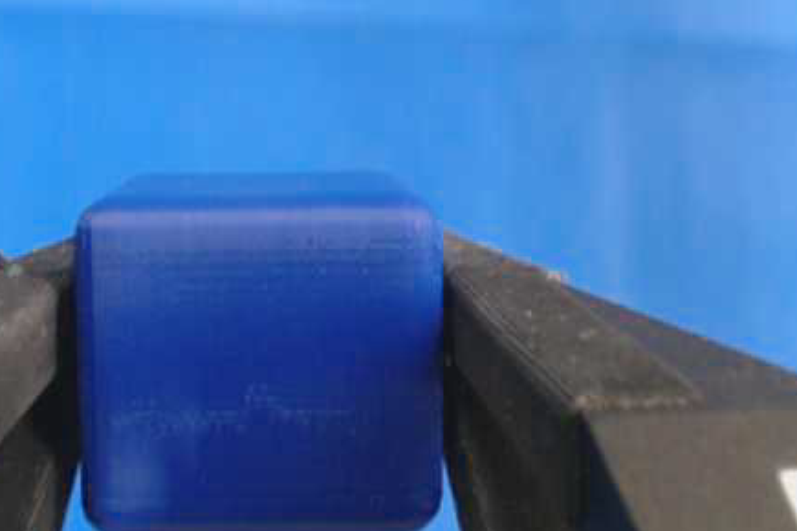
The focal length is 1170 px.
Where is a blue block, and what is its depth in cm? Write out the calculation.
Position in the image: (261, 312)
Edges: (80, 356), (439, 352)
Span in the image = sqrt((439 - 80)**2 + (356 - 352)**2) = 359 px
Physical span ~ 4.1 cm
Depth = focal length * physical span / span in the image = 1170 * 4.1 / 359 = 13.4 cm
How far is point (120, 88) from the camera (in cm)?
40.5
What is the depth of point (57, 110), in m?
0.402
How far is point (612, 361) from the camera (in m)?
0.105
